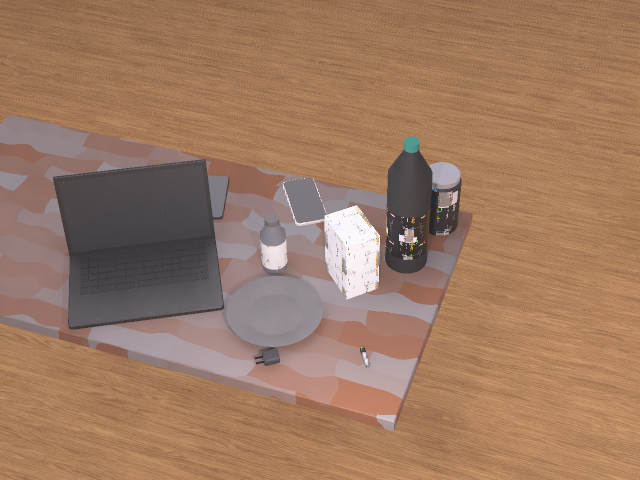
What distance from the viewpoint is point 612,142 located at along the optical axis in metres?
3.866

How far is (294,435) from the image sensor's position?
9.574 feet

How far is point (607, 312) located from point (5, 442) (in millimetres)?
1844

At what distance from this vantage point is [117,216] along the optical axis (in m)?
2.164

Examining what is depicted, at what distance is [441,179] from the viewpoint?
2147 millimetres

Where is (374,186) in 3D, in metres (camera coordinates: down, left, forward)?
(-0.191, -0.195, 3.708)

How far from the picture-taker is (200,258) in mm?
2183

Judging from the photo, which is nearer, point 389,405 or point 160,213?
point 389,405

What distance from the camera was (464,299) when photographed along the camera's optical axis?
10.797 feet

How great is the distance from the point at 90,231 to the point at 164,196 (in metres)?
0.174

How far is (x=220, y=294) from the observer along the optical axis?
6.908 feet

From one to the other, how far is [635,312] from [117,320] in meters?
1.818

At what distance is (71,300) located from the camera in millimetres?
2102

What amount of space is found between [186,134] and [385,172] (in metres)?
0.787

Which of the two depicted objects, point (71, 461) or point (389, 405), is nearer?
point (389, 405)

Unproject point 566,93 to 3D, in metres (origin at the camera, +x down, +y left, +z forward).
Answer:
(-0.579, -0.975, 4.101)

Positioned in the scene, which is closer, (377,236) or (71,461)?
(377,236)
